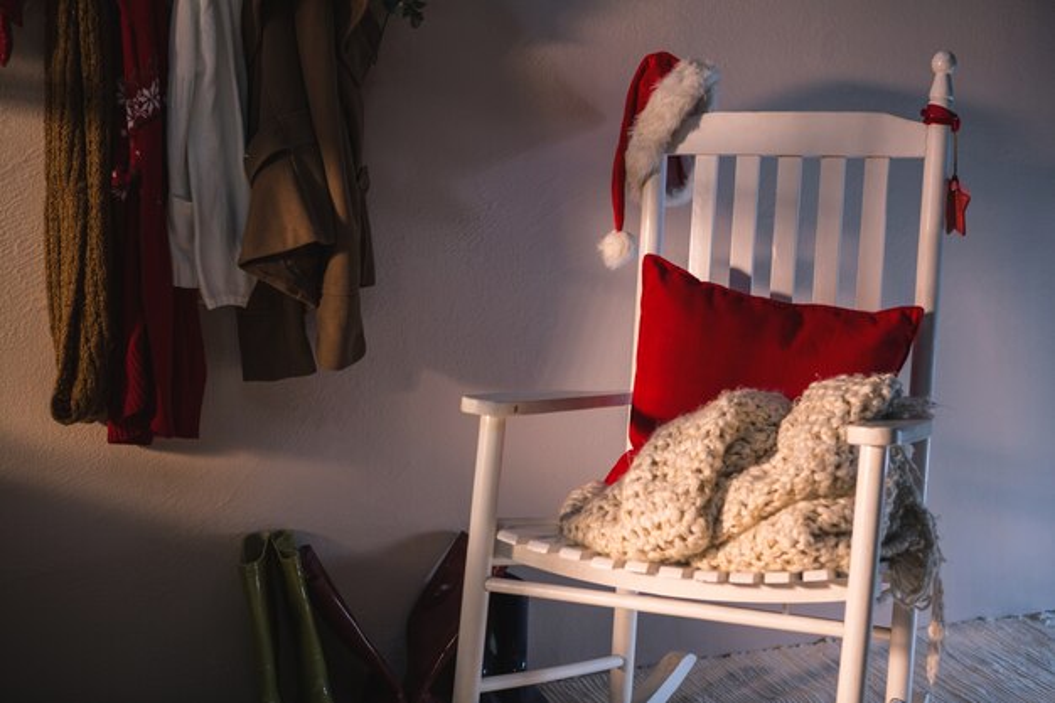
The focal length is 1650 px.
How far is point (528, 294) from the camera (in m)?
3.115
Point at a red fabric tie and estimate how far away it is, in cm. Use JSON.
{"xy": [953, 184], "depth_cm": 273.4}
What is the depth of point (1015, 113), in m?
3.448
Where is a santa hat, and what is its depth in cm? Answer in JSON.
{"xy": [653, 137], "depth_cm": 280.3}
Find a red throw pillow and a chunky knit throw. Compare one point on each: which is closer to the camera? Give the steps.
Red throw pillow: pixel (744, 346), depth ≈ 262.7 cm
Chunky knit throw: pixel (765, 489), depth ≈ 234.7 cm
Comparison: 234.7 < 262.7
Closer to the camera: chunky knit throw
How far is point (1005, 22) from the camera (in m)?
3.418
